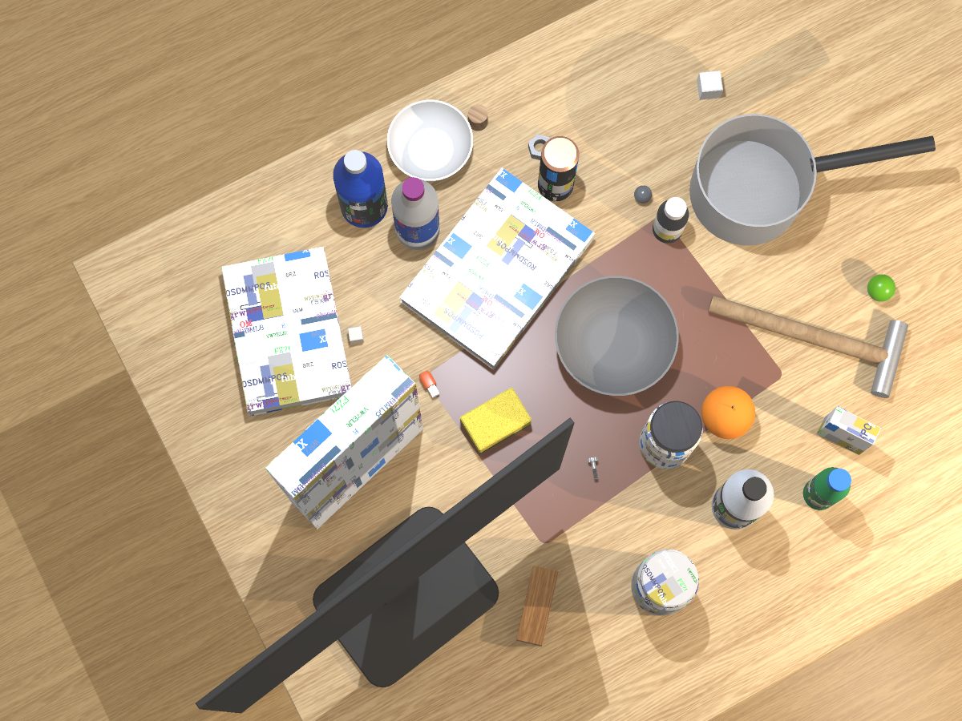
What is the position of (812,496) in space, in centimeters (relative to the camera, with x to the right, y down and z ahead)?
(45.7, 18.7, 217.9)

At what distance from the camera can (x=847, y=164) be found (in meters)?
2.241

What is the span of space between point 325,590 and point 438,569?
6.25 inches

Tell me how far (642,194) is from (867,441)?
1.574 ft

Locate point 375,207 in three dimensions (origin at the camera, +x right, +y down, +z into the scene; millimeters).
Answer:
(-150, -218, 2251)

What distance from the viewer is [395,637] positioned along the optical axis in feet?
7.121

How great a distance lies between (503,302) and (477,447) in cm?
21.4

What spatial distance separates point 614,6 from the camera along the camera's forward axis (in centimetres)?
240.1

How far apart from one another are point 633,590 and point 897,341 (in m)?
0.522

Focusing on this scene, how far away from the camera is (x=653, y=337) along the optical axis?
226.9 cm

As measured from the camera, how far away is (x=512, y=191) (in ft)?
7.551

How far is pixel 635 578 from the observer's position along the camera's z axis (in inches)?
84.25

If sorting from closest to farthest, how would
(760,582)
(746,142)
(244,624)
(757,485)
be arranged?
(757,485), (760,582), (746,142), (244,624)

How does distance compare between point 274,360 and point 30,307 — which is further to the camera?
point 30,307

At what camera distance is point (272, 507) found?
222.1cm

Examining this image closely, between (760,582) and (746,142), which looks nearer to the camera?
(760,582)

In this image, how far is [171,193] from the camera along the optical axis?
3195mm
